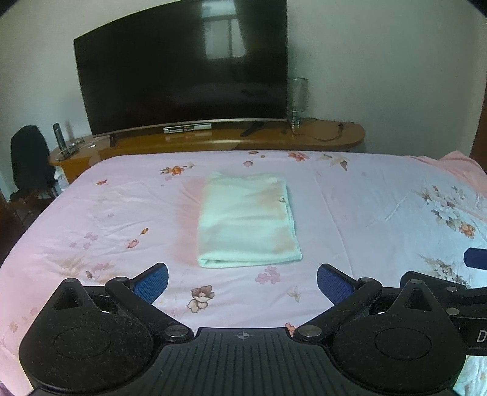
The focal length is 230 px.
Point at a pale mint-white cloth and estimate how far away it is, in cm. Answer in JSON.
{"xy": [247, 220], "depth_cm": 43.2}
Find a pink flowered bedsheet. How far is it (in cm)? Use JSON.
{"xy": [365, 207], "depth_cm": 49.2}
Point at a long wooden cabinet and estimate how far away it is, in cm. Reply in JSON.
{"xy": [231, 137], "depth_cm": 105.4}
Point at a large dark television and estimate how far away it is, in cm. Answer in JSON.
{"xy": [183, 67], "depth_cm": 91.9}
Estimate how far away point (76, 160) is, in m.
1.072
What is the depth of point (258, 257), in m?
0.382
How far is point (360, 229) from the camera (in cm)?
43.6
